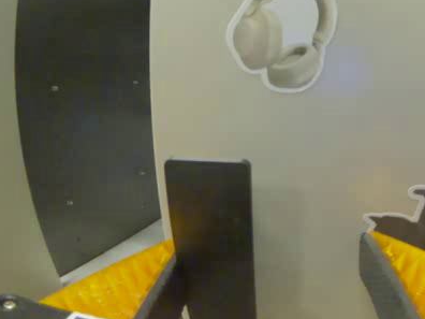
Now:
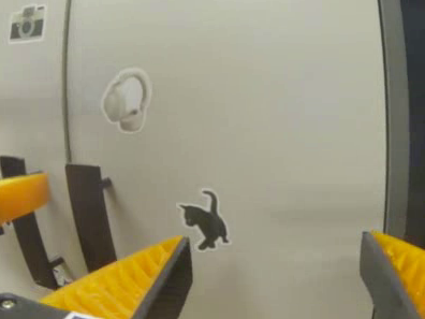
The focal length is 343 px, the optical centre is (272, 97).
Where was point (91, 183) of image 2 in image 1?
[230, 174]
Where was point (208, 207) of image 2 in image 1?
[412, 210]
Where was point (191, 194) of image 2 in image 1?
[389, 190]
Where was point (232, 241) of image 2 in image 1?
out of view
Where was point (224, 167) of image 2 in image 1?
out of view
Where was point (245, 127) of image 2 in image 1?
out of view
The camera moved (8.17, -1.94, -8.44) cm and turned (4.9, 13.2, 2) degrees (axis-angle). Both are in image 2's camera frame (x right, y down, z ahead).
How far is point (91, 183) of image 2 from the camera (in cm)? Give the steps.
Same point in image 1: (230, 174)
Lens distortion: too large to triangulate
Depth by eye ~ 21.6 cm
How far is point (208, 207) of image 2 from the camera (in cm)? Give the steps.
Same point in image 1: (412, 210)
Lens distortion: too large to triangulate
Depth by eye ~ 23.9 cm
